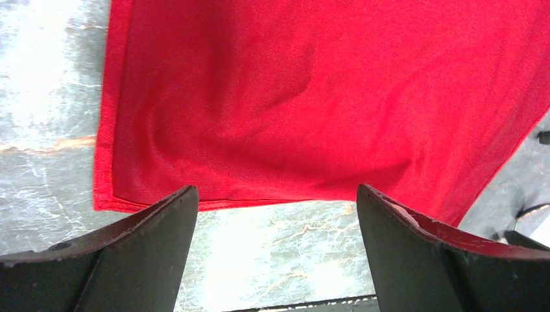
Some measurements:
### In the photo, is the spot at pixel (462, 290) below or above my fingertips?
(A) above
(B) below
B

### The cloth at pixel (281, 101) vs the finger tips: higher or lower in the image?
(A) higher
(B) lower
A

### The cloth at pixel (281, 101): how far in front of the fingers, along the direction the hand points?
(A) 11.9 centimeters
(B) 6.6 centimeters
B

